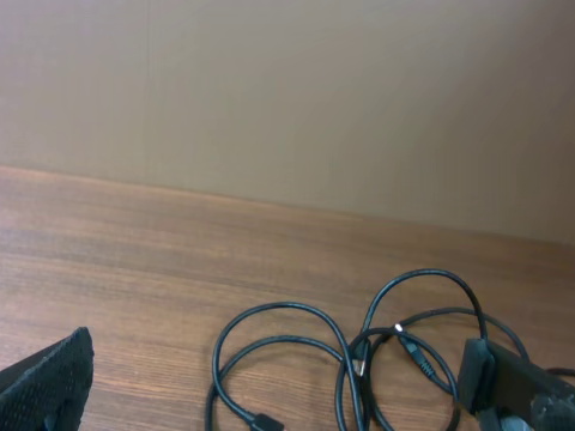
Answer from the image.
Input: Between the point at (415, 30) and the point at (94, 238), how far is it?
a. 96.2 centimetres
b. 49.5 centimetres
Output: b.
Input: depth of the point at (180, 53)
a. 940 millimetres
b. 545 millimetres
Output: b.
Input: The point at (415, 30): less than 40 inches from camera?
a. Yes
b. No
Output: a.
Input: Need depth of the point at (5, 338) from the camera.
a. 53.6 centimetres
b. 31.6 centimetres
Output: b.
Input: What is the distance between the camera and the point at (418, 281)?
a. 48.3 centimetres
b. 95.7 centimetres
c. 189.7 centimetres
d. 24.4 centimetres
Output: a.
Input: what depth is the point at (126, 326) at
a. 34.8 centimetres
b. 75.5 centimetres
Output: a.
